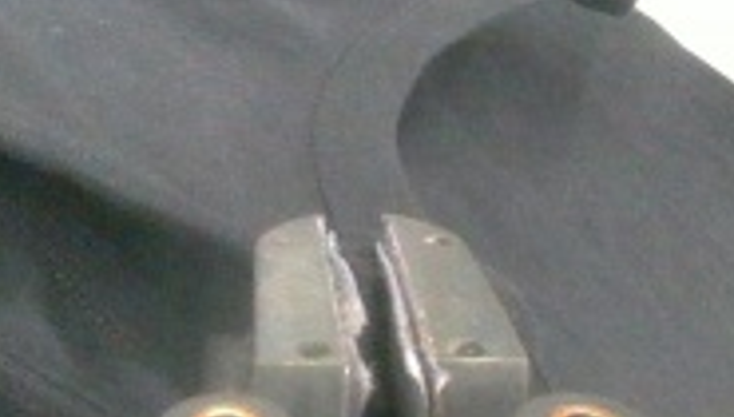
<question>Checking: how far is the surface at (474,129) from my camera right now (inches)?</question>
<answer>10.3 inches</answer>
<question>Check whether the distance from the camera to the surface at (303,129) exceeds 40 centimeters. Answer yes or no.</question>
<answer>No</answer>
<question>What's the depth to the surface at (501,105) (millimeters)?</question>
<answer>274 millimeters</answer>
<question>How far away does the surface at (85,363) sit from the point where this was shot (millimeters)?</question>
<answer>154 millimeters</answer>
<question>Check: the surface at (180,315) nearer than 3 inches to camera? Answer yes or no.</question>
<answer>No</answer>
